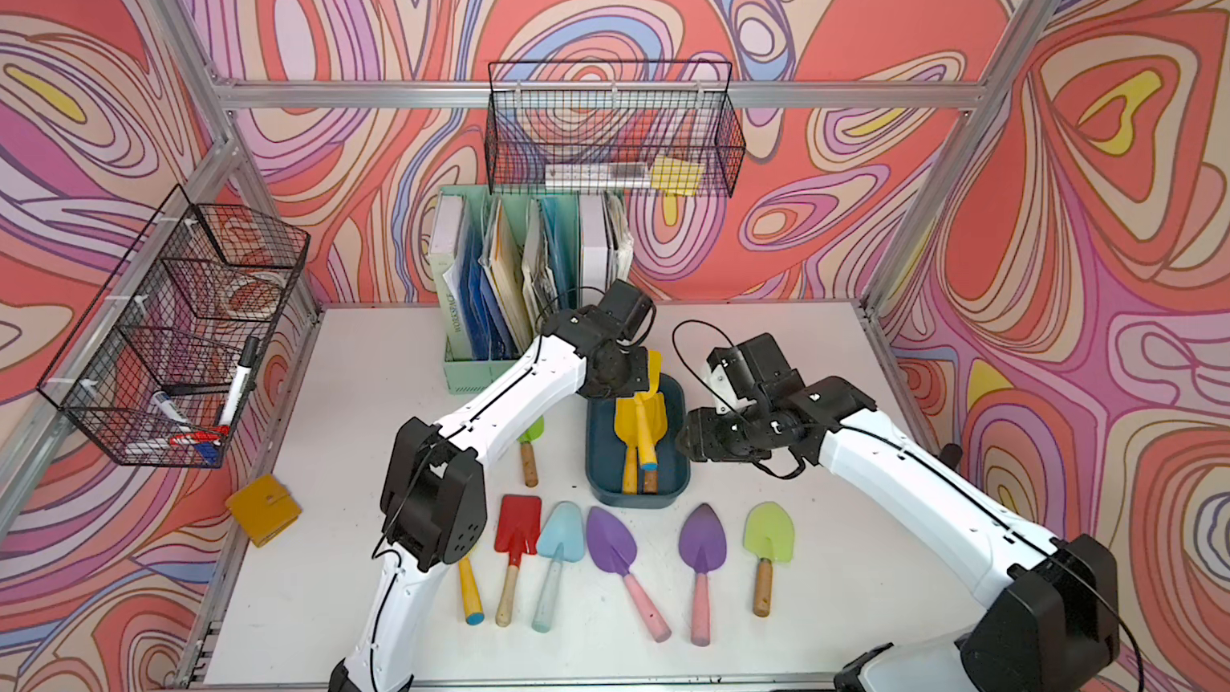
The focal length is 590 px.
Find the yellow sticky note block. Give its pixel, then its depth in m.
(266, 509), 0.941 m
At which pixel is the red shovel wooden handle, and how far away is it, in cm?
(517, 521), 92.0 cm
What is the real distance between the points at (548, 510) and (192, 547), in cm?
53.6
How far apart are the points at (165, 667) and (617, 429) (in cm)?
74.6
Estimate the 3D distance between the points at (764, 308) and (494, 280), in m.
0.605
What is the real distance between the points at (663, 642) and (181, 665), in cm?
68.9
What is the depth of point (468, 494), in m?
0.530
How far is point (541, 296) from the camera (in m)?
0.969
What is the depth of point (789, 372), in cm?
64.1
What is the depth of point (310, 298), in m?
1.225
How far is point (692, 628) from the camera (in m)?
0.809
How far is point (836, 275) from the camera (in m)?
1.229
